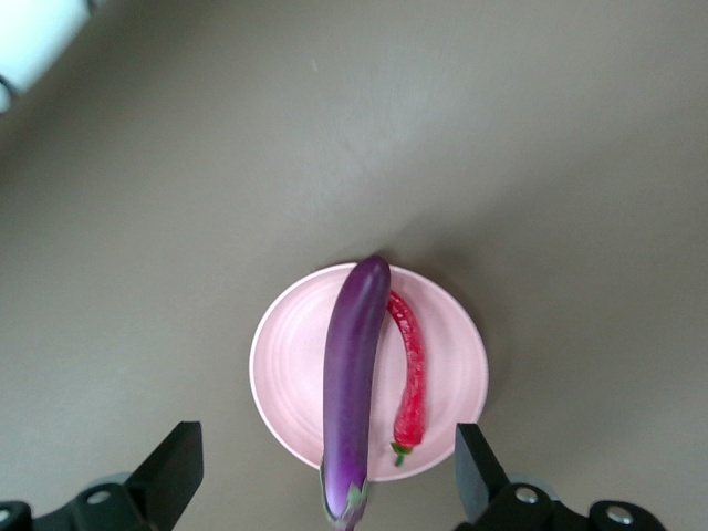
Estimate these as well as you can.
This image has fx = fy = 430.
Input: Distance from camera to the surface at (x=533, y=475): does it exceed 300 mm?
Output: yes
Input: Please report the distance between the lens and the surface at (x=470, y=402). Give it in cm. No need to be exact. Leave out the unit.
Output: 36
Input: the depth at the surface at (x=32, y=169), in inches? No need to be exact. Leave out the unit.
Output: 15
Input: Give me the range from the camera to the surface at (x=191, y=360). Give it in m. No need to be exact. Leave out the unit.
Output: 0.40
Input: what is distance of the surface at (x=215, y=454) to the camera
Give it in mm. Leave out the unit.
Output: 415
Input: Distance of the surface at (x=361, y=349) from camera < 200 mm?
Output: no
